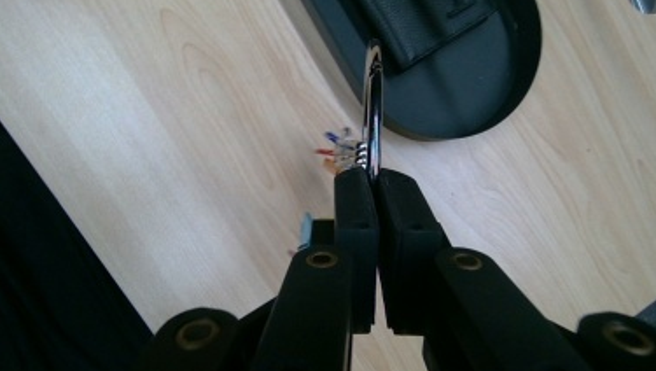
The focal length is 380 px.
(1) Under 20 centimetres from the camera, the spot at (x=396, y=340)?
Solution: no
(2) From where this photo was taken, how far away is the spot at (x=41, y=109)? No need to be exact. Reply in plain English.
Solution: The distance from the camera to the spot at (x=41, y=109) is 28 centimetres.
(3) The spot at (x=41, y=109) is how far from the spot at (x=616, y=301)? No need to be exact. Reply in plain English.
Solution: Measured point to point, the spot at (x=616, y=301) and the spot at (x=41, y=109) are 50 centimetres apart.
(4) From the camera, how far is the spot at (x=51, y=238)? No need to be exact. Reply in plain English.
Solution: The camera is separated from the spot at (x=51, y=238) by 29 centimetres.
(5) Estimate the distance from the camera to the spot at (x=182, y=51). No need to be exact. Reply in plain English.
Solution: From the lens, the spot at (x=182, y=51) is about 29 centimetres away.
